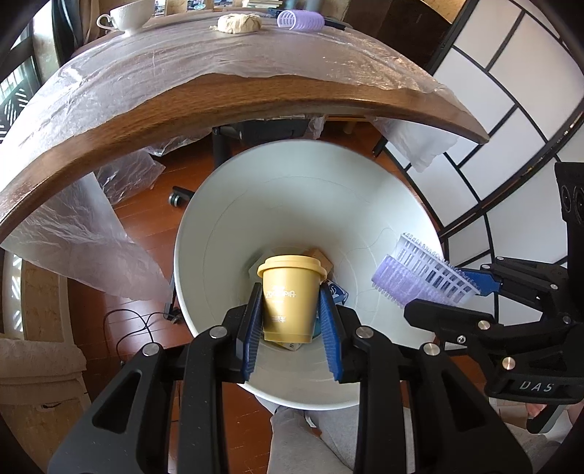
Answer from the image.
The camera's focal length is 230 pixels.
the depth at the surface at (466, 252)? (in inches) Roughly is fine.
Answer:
Its depth is about 39 in.
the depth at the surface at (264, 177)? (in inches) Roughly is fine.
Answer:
Its depth is about 10 in.
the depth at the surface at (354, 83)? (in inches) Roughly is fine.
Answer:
Its depth is about 6 in.
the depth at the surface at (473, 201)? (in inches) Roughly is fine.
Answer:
Its depth is about 34 in.
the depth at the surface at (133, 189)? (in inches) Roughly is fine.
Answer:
Its depth is about 22 in.
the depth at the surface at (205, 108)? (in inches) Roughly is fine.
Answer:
Its depth is about 4 in.
